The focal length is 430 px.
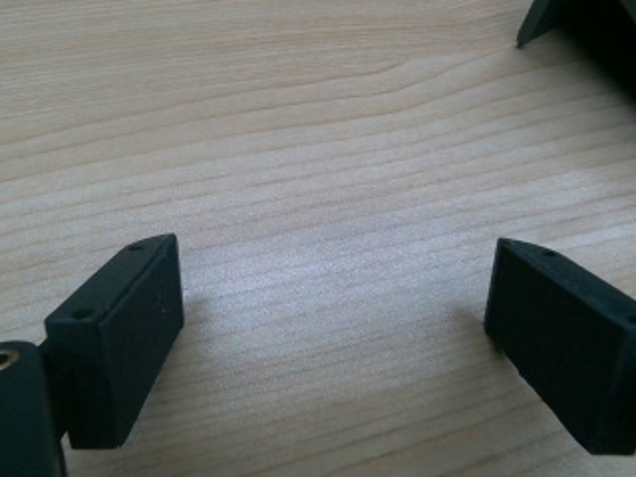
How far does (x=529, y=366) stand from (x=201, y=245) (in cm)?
8.3

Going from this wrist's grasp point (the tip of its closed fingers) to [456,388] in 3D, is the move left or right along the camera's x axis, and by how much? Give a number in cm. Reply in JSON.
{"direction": "right", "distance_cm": 3.0}

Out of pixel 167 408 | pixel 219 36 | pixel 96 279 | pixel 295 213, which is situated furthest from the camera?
pixel 219 36

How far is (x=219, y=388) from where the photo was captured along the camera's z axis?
0.330ft

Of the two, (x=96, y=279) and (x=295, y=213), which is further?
(x=295, y=213)

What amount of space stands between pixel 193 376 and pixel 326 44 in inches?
4.79

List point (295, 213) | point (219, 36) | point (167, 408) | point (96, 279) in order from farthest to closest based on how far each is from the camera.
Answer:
point (219, 36), point (295, 213), point (167, 408), point (96, 279)

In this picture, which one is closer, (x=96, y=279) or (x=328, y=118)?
(x=96, y=279)

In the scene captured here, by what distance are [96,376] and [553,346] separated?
73 mm

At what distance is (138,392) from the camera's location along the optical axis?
6.9cm

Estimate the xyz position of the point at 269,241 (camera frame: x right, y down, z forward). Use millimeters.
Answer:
(-14, 1, 119)

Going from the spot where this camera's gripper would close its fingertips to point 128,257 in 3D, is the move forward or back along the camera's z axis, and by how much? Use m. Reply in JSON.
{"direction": "back", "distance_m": 0.037}

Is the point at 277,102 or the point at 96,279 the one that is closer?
the point at 96,279

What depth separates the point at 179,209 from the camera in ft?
0.400

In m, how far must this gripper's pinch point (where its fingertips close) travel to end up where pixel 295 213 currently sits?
0.020

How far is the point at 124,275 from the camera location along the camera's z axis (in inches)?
2.75

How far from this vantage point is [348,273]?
4.59 inches

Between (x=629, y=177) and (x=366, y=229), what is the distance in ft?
0.277

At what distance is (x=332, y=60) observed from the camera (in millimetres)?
153

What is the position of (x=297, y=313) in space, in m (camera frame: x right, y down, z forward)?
(-0.006, 0.019, 0.111)

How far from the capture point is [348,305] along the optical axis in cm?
11.2

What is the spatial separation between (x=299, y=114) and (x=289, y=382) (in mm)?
84

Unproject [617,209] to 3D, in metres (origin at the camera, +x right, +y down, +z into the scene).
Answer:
(0.088, -0.008, 0.131)

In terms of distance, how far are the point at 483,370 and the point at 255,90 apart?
10.9 cm

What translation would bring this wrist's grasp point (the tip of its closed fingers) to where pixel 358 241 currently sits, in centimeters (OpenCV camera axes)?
(0.8, -0.7, 0.7)

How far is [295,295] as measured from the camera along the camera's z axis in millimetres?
113

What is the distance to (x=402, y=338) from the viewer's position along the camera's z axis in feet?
0.358
